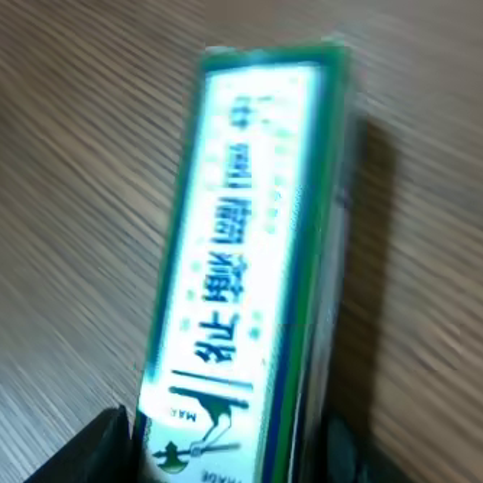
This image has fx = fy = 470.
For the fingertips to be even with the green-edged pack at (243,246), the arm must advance 6 mm.
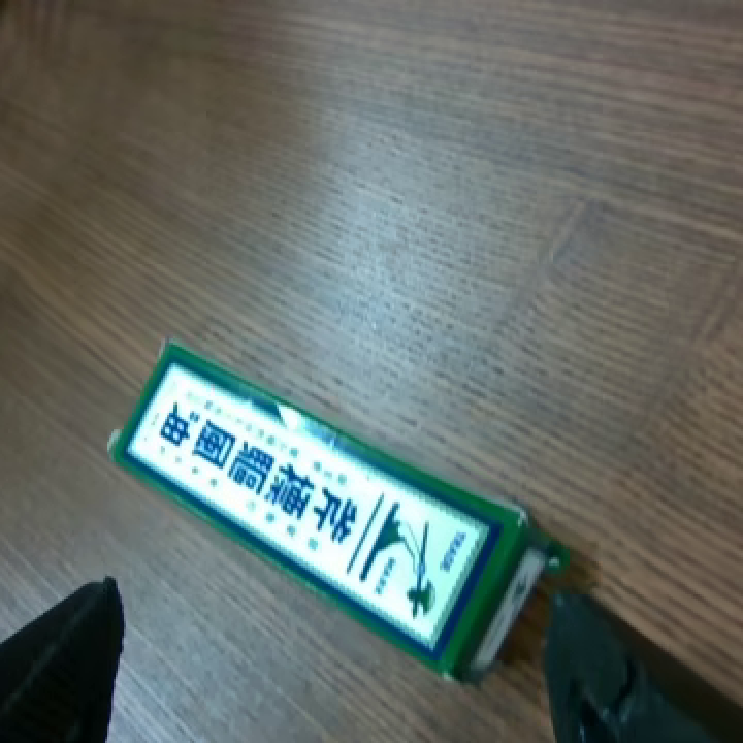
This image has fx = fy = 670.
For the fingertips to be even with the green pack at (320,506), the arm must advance 37 mm.
